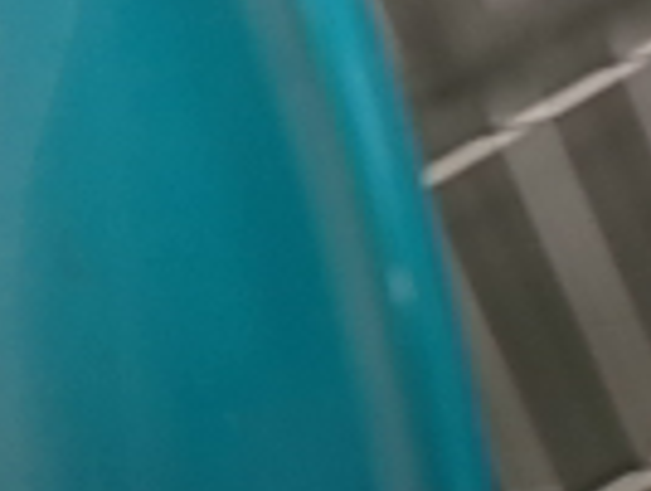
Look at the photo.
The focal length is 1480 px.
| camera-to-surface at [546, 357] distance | 13.1 in |
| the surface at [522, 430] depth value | 13.1 in |
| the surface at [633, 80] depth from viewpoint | 13.1 in |
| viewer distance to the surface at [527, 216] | 13.0 in |
